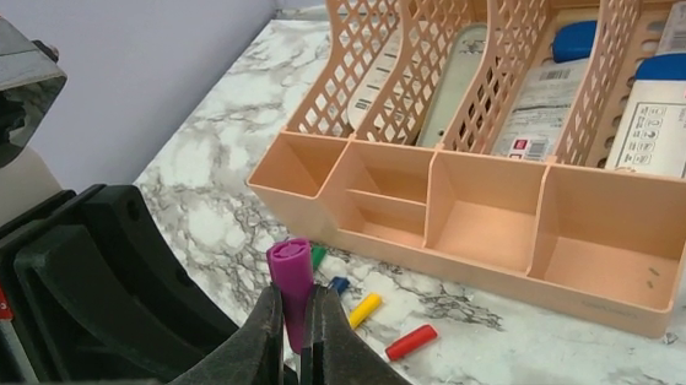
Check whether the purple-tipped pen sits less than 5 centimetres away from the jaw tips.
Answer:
yes
